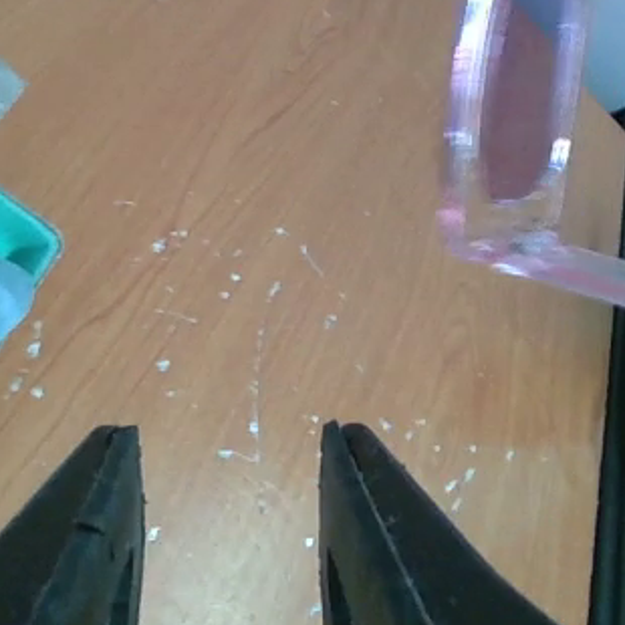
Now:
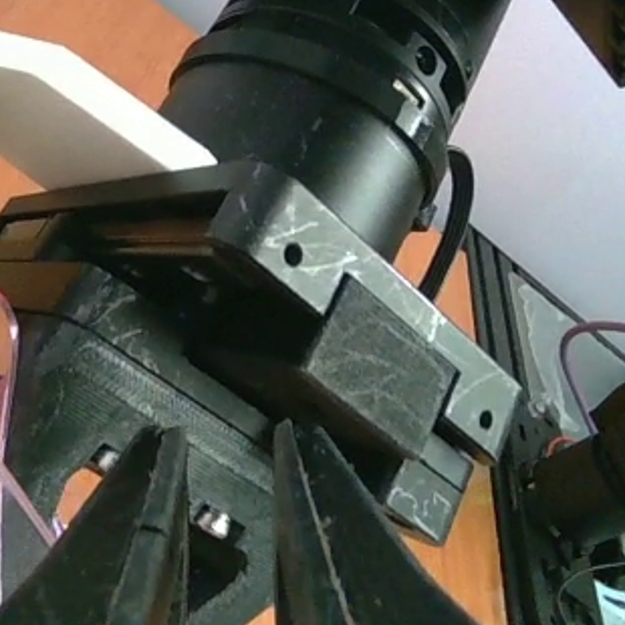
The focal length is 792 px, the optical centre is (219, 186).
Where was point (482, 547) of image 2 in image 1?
[592, 382]
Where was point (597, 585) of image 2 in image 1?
out of view
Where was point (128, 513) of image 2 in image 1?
on the gripper
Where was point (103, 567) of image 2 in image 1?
on the gripper
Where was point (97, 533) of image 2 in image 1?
on the gripper
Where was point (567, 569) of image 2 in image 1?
out of view
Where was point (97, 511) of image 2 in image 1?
on the gripper
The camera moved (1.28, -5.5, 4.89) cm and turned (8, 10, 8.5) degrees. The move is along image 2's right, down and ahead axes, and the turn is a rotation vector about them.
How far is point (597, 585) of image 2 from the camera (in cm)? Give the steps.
In image 1: out of view, so can't triangulate
Depth ≈ 55.1 cm
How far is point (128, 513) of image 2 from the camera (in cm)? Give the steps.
In image 1: it moves with the camera, so can't triangulate
Depth ≈ 7.0 cm
